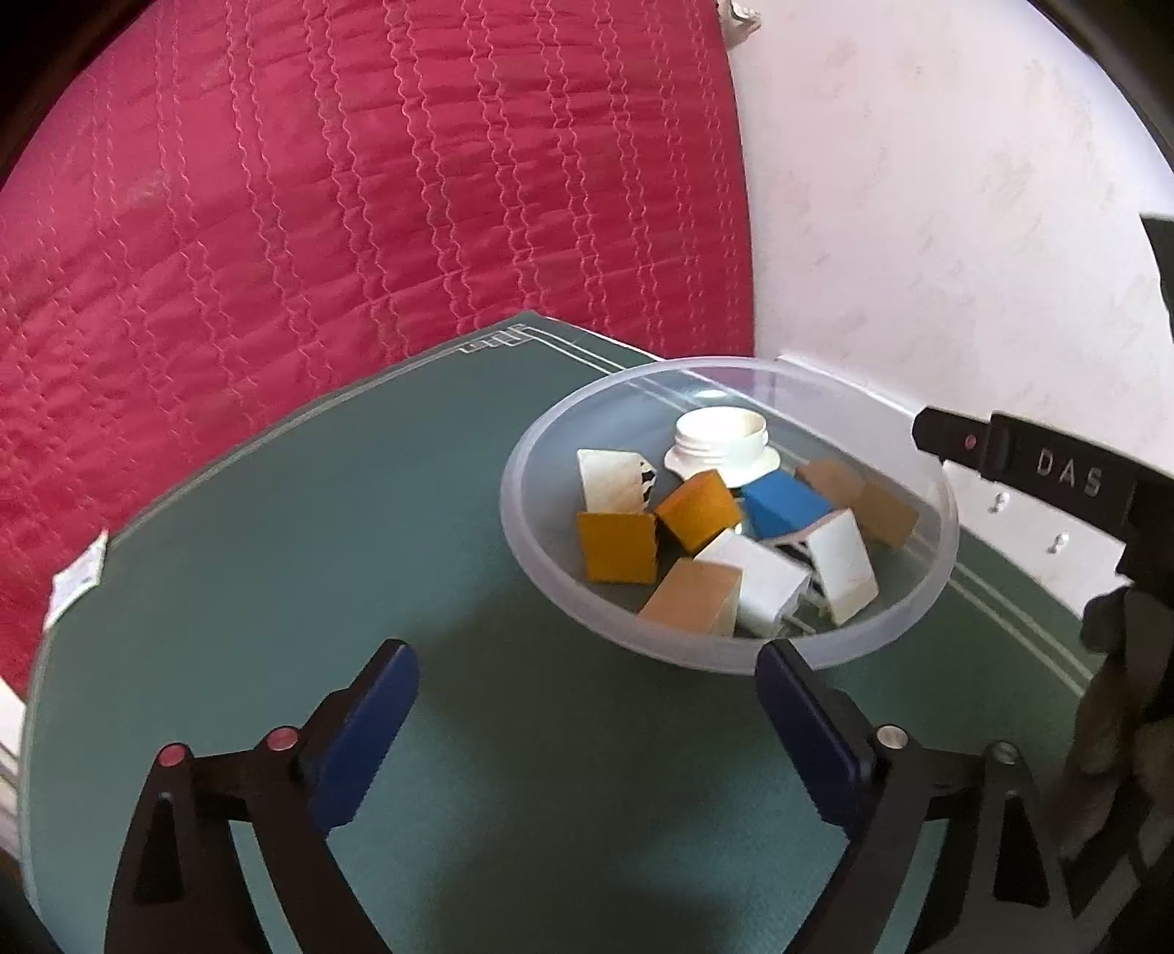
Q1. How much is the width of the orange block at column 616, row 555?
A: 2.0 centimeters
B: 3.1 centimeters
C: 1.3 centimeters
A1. B: 3.1 centimeters

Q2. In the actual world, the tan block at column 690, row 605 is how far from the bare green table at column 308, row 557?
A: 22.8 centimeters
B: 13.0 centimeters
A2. A: 22.8 centimeters

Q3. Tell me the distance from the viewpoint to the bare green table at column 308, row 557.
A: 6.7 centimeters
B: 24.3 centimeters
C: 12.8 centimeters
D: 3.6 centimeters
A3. B: 24.3 centimeters

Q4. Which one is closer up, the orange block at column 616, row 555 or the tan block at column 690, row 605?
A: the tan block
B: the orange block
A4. A: the tan block

